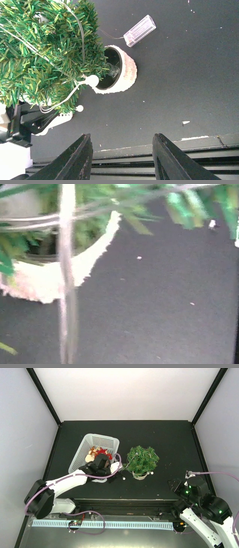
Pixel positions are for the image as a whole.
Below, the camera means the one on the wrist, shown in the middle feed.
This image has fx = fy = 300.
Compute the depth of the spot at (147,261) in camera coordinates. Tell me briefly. About 27.3 cm.
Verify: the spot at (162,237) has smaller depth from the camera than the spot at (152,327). no
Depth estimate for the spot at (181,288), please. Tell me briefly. It's roughly 26.9 cm from the lens.
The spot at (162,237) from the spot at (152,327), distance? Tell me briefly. Close to 9.5 cm.
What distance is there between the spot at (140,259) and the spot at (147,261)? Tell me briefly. Somewhere around 0.7 cm.
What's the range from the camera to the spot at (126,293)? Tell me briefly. I'd say 24.9 cm.
